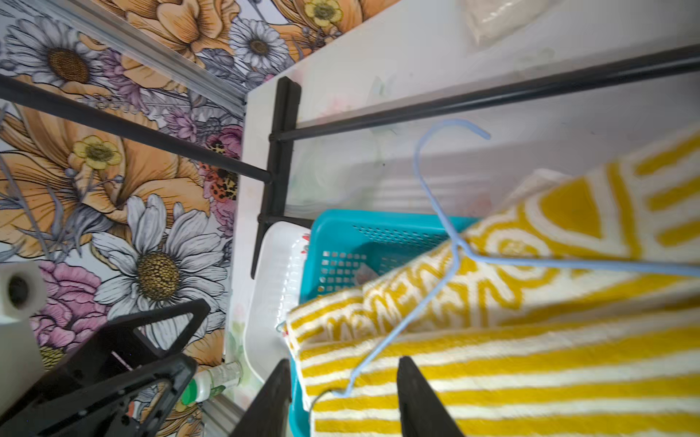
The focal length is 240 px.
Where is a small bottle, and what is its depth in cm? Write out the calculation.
Location: (212, 380)
Endpoints: (205, 370), (215, 395)
Apparent size = sqrt((215 - 205)^2 + (395 - 370)^2) = 27 px
Real size ≈ 5.0 cm
Distance = focal length * real size / apparent size = 240 * 5.0 / 27 = 44.4 cm
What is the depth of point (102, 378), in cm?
18.5
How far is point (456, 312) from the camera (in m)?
0.18
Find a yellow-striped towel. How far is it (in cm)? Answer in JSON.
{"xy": [543, 351], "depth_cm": 13.1}
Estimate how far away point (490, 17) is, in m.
0.28
